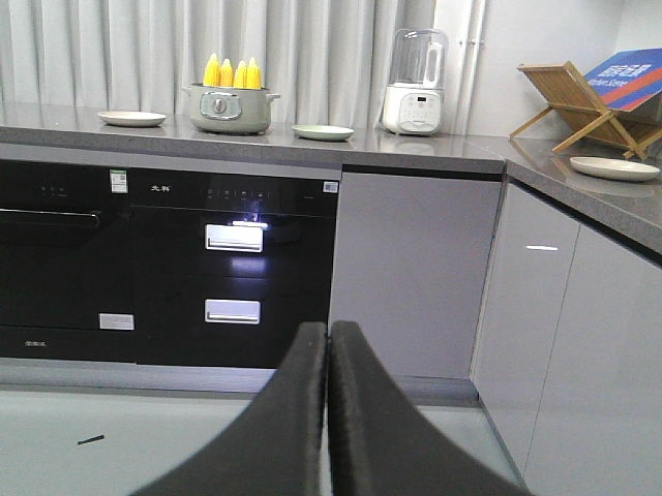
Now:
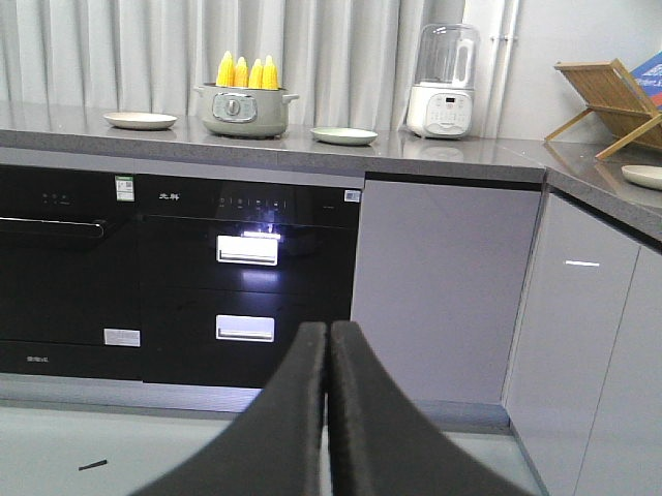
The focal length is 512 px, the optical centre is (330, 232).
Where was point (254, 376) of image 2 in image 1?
[241, 357]
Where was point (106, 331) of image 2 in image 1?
[101, 315]
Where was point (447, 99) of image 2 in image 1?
[418, 99]
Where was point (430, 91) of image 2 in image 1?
[403, 91]
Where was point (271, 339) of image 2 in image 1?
[257, 321]
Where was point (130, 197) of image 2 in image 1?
[124, 189]
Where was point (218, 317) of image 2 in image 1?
[207, 301]
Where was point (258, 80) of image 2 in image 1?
[242, 80]
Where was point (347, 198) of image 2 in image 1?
[325, 189]
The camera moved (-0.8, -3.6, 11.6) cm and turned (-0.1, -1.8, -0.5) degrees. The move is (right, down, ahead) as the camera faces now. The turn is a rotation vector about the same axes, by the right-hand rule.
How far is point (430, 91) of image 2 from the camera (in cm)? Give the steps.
In image 1: (403, 91)
Lens distortion: small
With the camera's turn undone = (403, 91) rotated by (0.1, 1.8, 0.5) degrees = (421, 90)
Shift in x = 421 − 430 = -9 px, too small to triangulate
Depth by eye ≈ 166.7 cm
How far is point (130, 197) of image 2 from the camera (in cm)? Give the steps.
In image 1: (124, 189)
Lens distortion: small
With the camera's turn undone = (124, 189) rotated by (0.1, 1.8, 0.5) degrees = (143, 187)
Shift in x = 143 − 130 = 13 px
Pixels from centre = 143 − 330 = -187 px
Depth = (focal length × move right − pixels from centre × move ahead) ÷ shift = (512 × (-0.8) − (-187) × 11.6) ÷ 13 = (-409.6 − (-2169.2)) ÷ 13 = 1759.6 ÷ 13 = 135.4 cm
